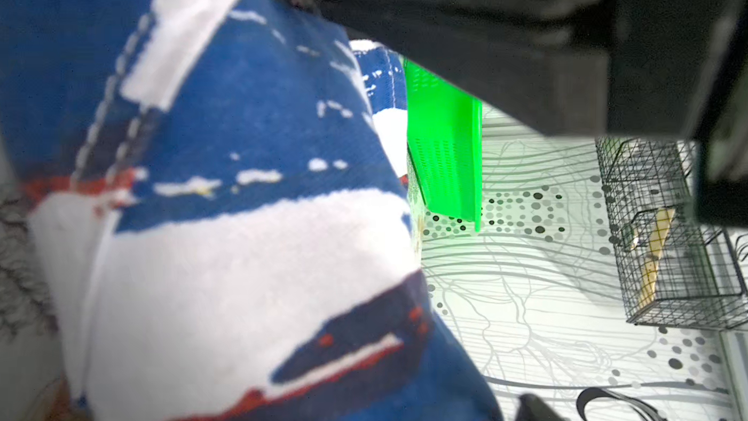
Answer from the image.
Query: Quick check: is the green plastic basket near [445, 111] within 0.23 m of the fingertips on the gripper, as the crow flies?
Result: No.
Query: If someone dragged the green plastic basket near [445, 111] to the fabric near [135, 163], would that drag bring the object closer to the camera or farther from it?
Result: Closer.
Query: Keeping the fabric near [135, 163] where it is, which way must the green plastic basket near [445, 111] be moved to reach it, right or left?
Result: Left.
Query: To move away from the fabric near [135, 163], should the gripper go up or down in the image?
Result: Down.
